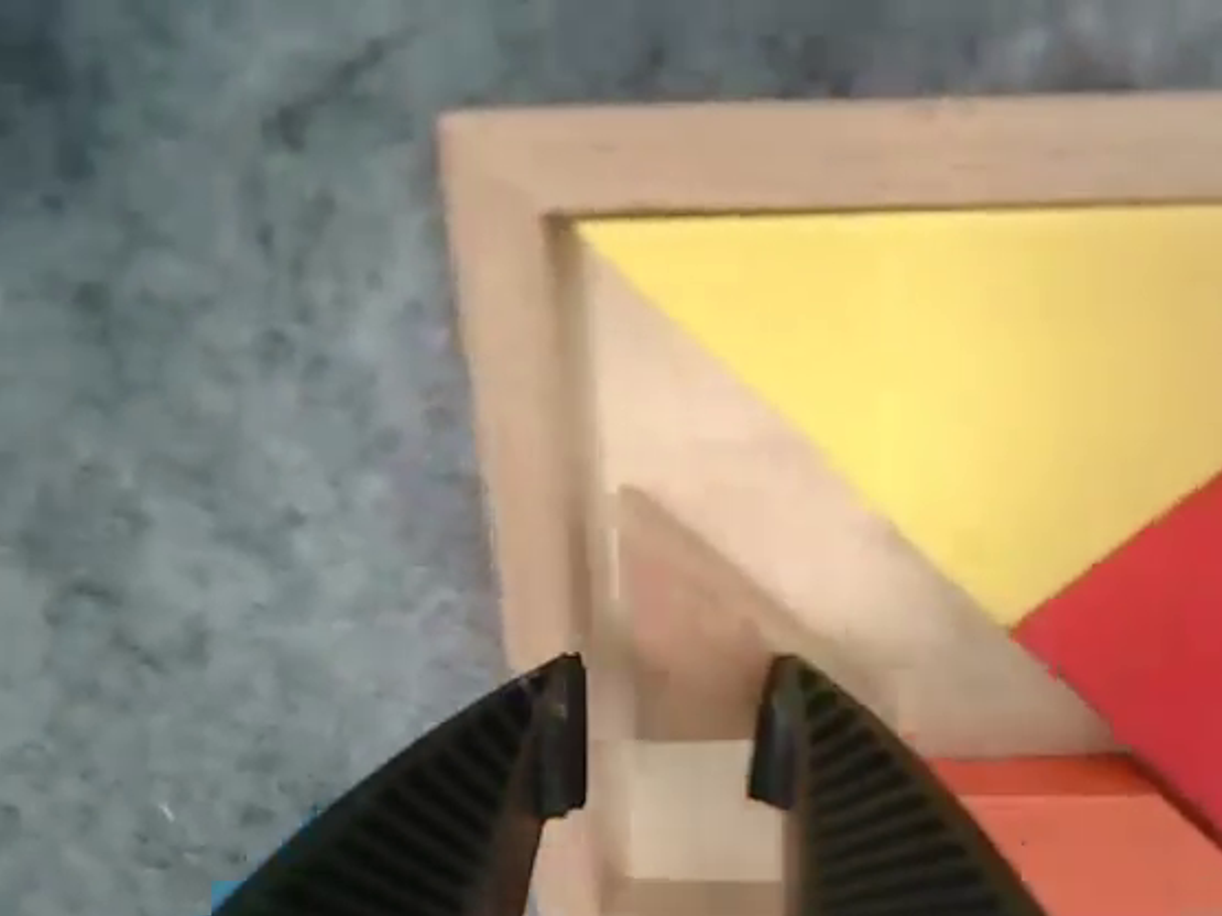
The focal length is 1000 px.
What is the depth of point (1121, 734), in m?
0.133
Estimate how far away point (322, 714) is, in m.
0.145
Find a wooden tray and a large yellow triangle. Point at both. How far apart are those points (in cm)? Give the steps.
Wooden tray: pixel (705, 511), depth ≈ 12.4 cm
Large yellow triangle: pixel (1022, 379), depth ≈ 11.1 cm
Gap across the image ≈ 3.7 cm
Depth gap = 12.4 − 11.1 = 1.3 cm
Total distance = √(gap across the image² + depth gap²) = √(3.7² + 1.3²) = 3.9 cm
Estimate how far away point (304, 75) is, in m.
0.106
